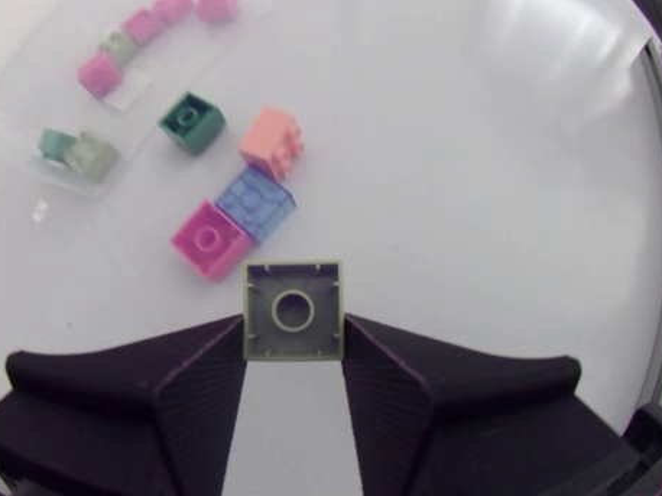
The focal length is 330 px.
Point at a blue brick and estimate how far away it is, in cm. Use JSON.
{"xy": [256, 203], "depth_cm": 17.3}
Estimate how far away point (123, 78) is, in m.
0.248
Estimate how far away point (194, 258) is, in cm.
16.8
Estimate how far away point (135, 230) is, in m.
0.200
